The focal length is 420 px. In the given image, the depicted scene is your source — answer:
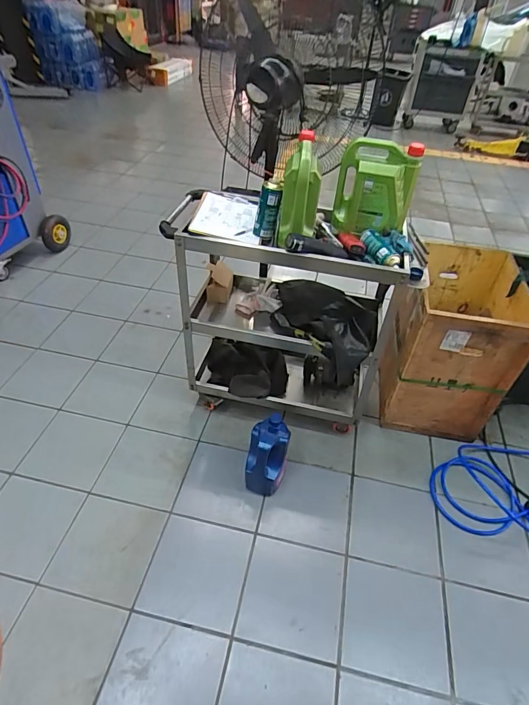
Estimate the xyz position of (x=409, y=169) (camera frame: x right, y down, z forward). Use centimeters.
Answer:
(42.8, -54.0, 123.0)

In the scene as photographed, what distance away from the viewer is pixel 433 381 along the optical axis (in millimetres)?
1595

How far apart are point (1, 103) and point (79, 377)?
5.234ft

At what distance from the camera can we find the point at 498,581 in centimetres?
141.8

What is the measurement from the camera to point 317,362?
70.33 inches

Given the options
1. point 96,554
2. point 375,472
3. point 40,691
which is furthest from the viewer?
point 375,472

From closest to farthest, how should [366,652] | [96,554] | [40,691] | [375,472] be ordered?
[40,691], [366,652], [96,554], [375,472]

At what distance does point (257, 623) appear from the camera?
125.5 centimetres

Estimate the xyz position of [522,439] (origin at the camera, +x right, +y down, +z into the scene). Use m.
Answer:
(1.142, 0.383, 1.843)

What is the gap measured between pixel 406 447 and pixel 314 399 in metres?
0.43

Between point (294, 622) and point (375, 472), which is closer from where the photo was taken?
point (294, 622)

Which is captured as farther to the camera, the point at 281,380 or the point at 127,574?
the point at 281,380

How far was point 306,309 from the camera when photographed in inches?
64.20

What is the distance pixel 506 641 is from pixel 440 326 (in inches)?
39.43

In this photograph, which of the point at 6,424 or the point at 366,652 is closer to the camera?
the point at 366,652

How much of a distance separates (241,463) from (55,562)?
27.26 inches

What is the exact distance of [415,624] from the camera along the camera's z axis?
4.277 feet

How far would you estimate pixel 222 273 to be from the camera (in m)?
1.62

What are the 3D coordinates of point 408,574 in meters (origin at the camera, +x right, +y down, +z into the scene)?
(0.485, 0.748, 1.406)

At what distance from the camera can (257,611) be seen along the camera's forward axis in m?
1.28

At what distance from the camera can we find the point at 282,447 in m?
1.45

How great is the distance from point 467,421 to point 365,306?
0.65 meters

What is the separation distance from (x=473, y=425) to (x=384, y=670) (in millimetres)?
978
